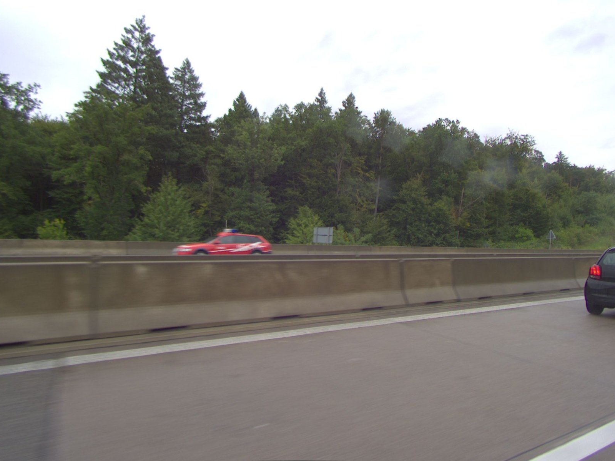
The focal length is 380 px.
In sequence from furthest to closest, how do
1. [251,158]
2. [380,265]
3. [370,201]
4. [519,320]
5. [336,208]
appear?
1. [370,201]
2. [336,208]
3. [251,158]
4. [380,265]
5. [519,320]

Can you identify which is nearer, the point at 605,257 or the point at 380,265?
the point at 605,257

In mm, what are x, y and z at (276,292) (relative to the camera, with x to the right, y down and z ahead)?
(-554, 1080, 6834)

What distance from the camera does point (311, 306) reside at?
704 cm

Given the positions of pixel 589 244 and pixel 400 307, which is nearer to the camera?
pixel 589 244

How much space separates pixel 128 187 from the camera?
140 feet

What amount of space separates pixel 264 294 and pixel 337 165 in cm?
5948

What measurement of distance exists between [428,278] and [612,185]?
3880 millimetres

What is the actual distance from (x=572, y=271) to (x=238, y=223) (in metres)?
44.5

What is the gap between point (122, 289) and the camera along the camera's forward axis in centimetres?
551

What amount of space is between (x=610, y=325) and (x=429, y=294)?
3.36 metres

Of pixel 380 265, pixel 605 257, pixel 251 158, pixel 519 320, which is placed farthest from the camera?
pixel 251 158

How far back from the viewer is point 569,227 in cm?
671

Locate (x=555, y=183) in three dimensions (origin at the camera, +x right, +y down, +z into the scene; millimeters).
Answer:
(4434, -813, 6837)

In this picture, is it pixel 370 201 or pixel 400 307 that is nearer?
pixel 400 307

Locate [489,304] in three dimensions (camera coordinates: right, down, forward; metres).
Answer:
(4.08, 1.59, 8.51)

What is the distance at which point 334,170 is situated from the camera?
6427 centimetres

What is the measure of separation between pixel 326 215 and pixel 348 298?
55.1 metres

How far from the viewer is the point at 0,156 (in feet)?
139

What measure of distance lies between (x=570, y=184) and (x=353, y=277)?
13.7 ft

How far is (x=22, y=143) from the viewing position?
40.2 m

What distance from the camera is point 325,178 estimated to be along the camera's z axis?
6368 cm

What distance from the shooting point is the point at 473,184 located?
2654 inches
